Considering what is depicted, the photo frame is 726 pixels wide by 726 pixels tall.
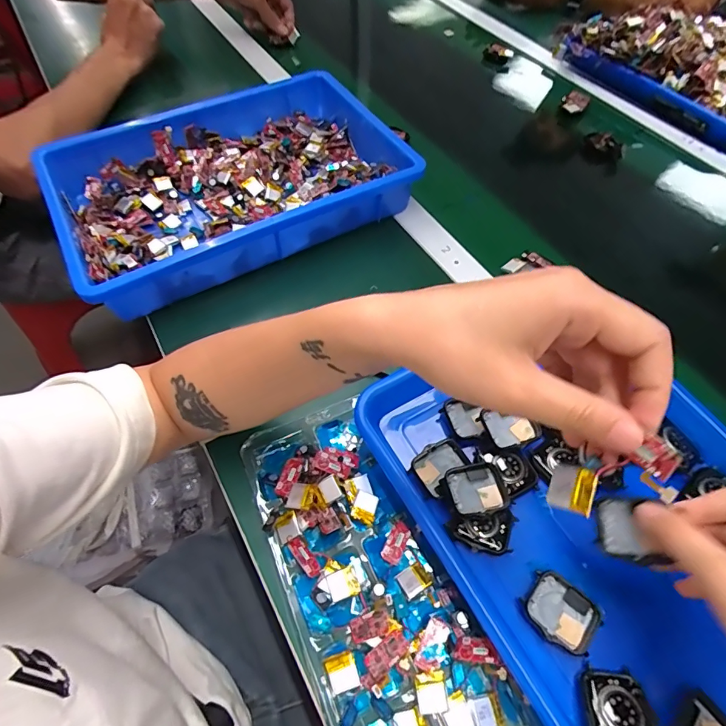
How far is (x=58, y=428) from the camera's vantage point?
0.791ft

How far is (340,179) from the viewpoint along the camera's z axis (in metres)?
0.494

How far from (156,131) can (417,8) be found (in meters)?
1.040

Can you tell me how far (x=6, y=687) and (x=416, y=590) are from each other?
0.719 ft

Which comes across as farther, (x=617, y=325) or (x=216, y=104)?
(x=216, y=104)

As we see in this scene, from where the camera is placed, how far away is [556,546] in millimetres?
314

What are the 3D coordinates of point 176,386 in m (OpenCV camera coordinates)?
(-0.123, 0.016, 0.292)

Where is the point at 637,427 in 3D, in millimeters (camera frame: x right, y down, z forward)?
(109, 26, 176)

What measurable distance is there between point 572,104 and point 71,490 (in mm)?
779

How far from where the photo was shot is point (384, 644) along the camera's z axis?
0.282 m

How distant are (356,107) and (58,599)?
0.602 meters

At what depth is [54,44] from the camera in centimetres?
110.7

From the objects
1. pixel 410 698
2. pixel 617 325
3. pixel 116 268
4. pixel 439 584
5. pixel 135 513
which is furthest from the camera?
pixel 135 513

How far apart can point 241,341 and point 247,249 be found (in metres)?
0.195

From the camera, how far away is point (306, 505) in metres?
0.323

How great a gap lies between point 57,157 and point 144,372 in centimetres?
37.0

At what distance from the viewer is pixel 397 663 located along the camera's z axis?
279 mm

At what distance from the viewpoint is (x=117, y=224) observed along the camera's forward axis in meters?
0.503

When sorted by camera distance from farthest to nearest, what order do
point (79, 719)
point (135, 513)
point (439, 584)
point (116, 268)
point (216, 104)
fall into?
point (135, 513), point (216, 104), point (116, 268), point (439, 584), point (79, 719)

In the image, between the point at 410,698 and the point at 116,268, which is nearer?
the point at 410,698

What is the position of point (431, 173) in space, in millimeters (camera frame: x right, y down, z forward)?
(251, -694, 1623)

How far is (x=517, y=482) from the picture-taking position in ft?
1.072

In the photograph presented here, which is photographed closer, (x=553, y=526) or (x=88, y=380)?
(x=88, y=380)
